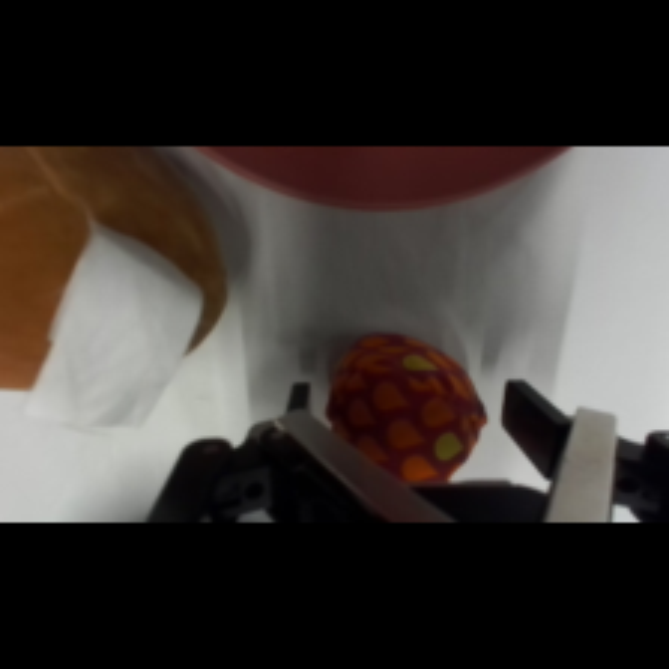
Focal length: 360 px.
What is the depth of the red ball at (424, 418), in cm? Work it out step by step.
Real size ≈ 5.4 cm
Endpoints: (345, 359), (469, 452)
Size in the image = √((469 - 345)² + (452 - 359)²) = 155 px
Depth = focal length · real size / size in the image = 360 · 5.4 / 155 = 12.5 cm
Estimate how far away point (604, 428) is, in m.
0.099
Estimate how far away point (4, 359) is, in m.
0.086
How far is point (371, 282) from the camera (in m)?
0.157
